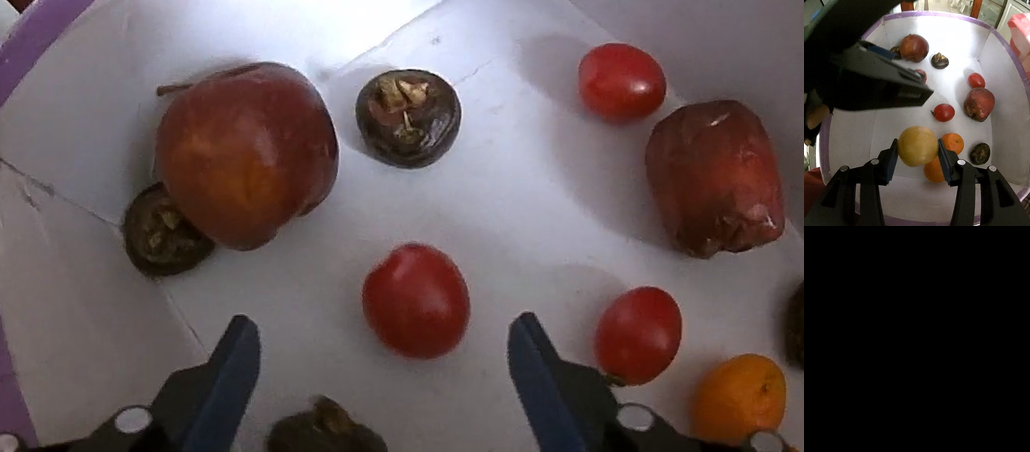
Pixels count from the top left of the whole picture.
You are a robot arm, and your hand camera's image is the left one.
the red tomato at column 416, row 301 breadth (cm)	3.6
the large red apple at column 247, row 155 measured width (cm)	6.0
distance from the large red apple at column 247, row 155 to the red tomato at column 416, row 301 (cm)	7.0
closer to viewer the wrinkled dark-red fruit at column 717, row 178 vs the small tomato at column 622, row 80	wrinkled dark-red fruit
